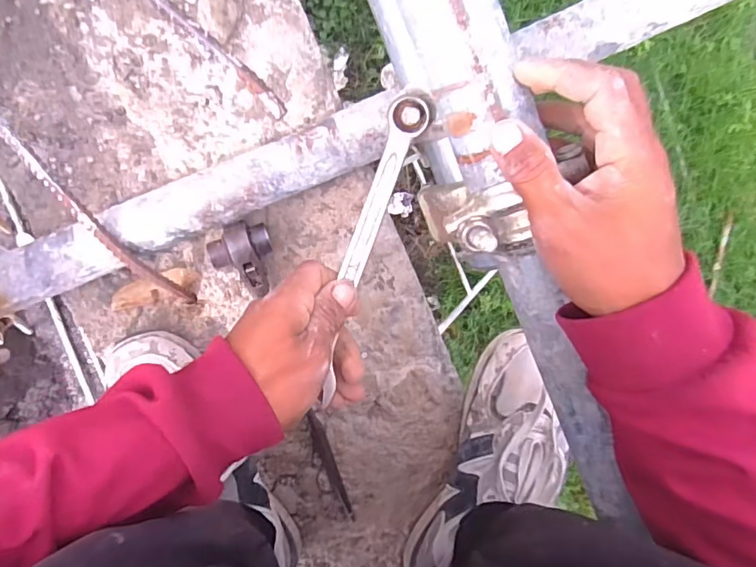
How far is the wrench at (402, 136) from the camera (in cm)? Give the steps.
Edge pixels: (429, 95), (322, 397)
Actual span parallel to the image plane ≈ 19.8 cm
Span in the image = √((429 − 322)² + (397 − 95)²) = 320 px
Focal length ≈ 500 px
Distance = focal length × actual span ÷ span in the image = 500 × 19.8 ÷ 320 = 30.9 cm
